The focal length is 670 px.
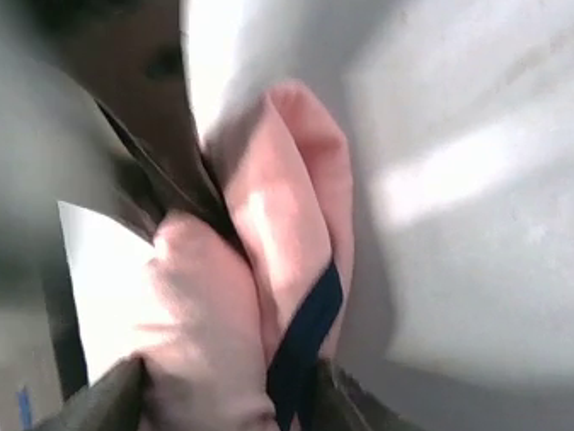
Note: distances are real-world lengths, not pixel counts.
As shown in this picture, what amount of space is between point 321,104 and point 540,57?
0.166ft

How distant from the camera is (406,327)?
0.138 metres

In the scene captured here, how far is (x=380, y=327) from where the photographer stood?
144 mm

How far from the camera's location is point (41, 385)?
0.320 meters

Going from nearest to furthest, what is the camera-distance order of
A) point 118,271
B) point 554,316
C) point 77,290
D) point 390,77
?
point 554,316 < point 390,77 < point 118,271 < point 77,290

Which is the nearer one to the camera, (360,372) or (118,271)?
(360,372)

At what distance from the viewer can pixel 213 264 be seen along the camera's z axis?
14.3 centimetres

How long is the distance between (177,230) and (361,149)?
0.043 meters

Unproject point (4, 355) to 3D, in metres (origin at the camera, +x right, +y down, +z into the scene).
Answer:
(-0.163, 0.080, 0.365)

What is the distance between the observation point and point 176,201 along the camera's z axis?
148mm

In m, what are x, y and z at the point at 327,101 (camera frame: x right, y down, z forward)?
(0.009, -0.025, 0.152)

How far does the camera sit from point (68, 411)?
0.099 meters

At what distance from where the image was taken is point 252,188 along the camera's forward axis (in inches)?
5.68

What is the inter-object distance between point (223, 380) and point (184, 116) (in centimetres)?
5.3

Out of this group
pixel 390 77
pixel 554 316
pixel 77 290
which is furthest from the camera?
pixel 77 290

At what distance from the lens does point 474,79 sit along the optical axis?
123mm

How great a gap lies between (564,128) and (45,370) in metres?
0.278

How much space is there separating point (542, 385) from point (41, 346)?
0.861 ft

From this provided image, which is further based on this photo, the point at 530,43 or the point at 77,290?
the point at 77,290

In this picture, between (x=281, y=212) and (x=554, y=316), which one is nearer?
(x=554, y=316)

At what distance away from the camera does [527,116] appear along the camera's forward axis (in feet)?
0.377

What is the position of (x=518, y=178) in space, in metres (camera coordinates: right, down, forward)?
(0.039, -0.006, 0.117)
